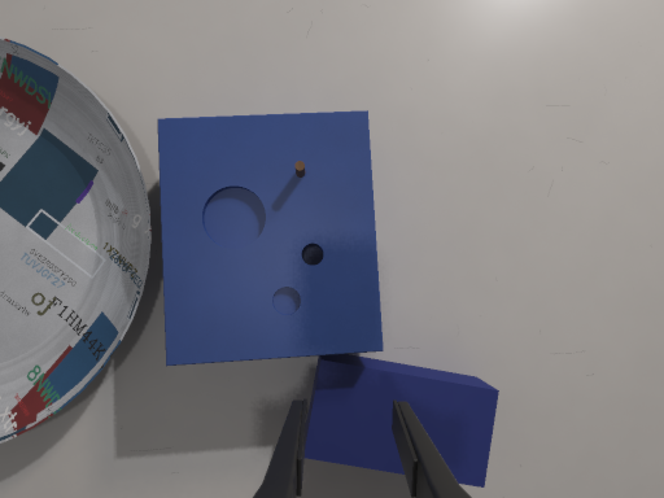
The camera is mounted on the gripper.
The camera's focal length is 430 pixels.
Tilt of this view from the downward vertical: 4 degrees
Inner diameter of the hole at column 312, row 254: 10 mm
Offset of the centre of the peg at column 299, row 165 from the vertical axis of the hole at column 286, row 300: 61 mm
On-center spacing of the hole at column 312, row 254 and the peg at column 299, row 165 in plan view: 39 mm
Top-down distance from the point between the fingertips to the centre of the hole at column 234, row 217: 91 mm
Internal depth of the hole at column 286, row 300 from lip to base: 3 mm
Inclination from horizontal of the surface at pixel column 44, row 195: 0 degrees
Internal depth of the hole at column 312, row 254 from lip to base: 16 mm
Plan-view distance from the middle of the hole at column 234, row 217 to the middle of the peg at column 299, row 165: 38 mm
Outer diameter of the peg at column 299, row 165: 4 mm
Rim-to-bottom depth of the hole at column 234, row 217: 4 mm
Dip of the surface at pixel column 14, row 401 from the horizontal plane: 27 degrees
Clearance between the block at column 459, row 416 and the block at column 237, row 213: 5 mm
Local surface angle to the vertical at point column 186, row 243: 90 degrees
